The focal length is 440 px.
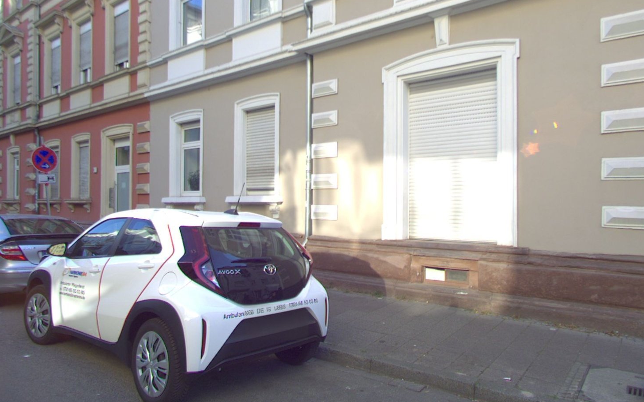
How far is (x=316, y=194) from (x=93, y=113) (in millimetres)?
8944

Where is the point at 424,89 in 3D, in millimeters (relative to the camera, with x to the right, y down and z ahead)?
(1580, -1677, 6838)

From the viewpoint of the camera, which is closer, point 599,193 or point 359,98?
point 599,193

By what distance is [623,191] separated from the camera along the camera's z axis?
512 cm

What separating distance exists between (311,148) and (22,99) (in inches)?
561

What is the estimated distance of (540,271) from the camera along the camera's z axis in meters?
5.51

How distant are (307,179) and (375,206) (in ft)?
5.31

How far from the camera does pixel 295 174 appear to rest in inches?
328

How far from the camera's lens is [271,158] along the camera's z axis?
8.94 metres

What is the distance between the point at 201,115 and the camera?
33.2ft

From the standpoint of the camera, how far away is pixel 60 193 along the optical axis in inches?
578

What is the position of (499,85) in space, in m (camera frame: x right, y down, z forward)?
(2.46, -1.56, 6.15)

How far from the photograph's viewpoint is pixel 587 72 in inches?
211

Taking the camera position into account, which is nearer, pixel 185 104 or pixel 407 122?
pixel 407 122

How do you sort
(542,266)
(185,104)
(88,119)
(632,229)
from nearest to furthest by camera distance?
(632,229) < (542,266) < (185,104) < (88,119)

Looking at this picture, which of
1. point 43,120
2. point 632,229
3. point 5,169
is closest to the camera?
point 632,229

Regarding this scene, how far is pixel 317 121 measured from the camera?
25.4ft

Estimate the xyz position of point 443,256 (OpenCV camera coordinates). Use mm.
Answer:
(1705, 759, 6243)

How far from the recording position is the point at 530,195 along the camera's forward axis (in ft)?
18.7

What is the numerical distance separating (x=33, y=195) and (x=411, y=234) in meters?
14.8

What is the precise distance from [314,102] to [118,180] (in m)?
7.65

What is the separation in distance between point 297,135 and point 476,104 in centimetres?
331

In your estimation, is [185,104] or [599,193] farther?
[185,104]
